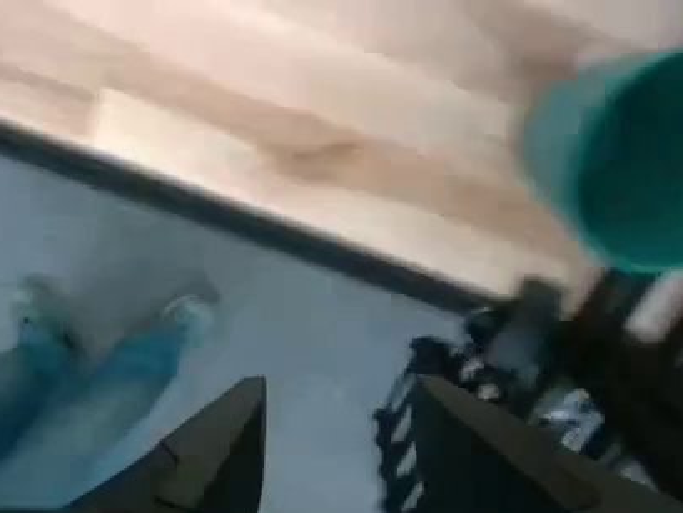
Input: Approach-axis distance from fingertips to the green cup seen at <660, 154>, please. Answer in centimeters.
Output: 18.2
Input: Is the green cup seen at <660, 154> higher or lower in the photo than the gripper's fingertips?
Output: Higher
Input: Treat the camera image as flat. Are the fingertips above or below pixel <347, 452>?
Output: Above
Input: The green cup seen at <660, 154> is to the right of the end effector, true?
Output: Yes
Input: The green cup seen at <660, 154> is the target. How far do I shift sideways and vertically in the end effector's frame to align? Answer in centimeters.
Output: right 17.7, then up 3.2
